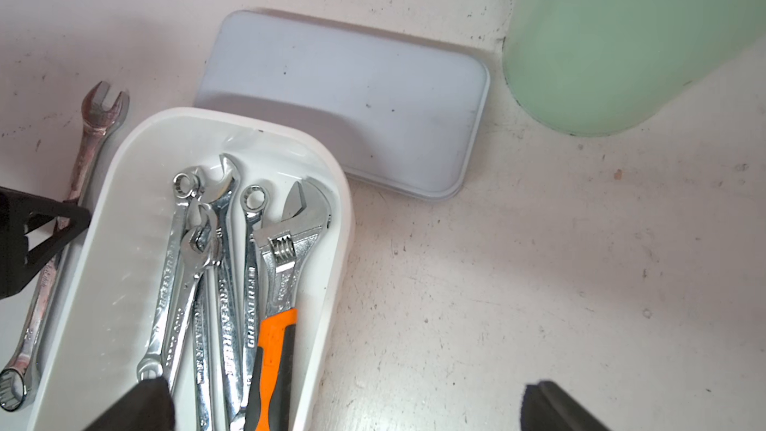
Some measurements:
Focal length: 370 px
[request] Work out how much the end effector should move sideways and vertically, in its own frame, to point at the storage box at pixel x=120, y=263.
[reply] 0.171 meters to the left, 0.071 meters down
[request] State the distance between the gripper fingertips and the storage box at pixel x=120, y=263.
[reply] 0.239 meters
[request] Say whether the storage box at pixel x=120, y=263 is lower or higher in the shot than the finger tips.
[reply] higher
